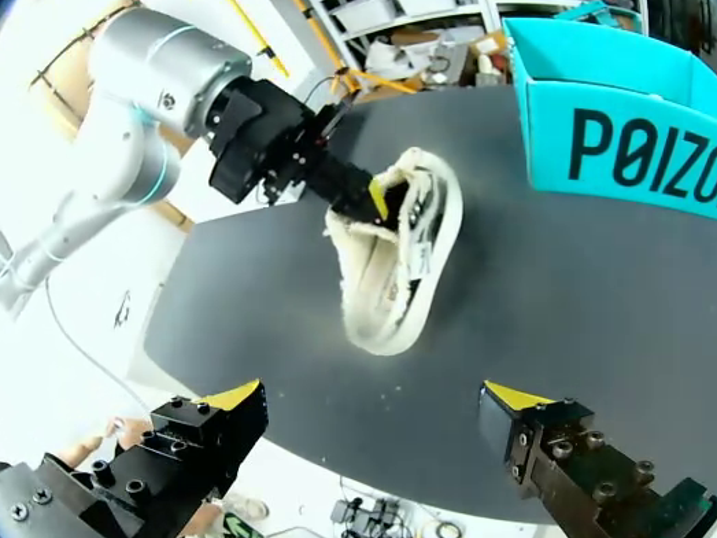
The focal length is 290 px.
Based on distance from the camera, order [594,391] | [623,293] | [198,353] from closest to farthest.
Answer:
[594,391] → [623,293] → [198,353]

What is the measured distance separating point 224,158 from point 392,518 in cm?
98.2

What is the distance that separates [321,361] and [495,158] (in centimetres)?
36.1

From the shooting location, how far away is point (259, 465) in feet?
3.332

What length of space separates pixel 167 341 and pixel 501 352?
61.3cm

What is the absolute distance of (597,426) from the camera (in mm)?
166

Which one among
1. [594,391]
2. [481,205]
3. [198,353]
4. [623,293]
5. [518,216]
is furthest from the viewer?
[198,353]

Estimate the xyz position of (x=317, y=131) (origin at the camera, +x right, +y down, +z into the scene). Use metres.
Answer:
(-0.036, -0.118, 0.228)

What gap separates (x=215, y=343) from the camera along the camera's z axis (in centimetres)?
43.1

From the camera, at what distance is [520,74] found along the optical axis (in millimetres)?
229

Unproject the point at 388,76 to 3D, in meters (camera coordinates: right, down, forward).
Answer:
(0.232, -1.668, 2.099)

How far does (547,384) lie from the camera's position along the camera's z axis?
0.210 metres

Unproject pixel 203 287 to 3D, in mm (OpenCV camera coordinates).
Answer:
(-312, 33, 525)

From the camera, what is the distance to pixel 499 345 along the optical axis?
9.86 inches

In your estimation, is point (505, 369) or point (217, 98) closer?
point (217, 98)

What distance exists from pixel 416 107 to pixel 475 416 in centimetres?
54.0

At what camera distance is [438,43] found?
5.198 ft

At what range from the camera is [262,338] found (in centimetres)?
38.8

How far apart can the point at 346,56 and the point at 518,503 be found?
2.702m

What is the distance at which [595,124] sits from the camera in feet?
0.621

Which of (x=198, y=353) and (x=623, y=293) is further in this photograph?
(x=198, y=353)

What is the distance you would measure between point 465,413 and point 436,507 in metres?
0.099

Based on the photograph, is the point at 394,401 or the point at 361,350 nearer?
the point at 394,401
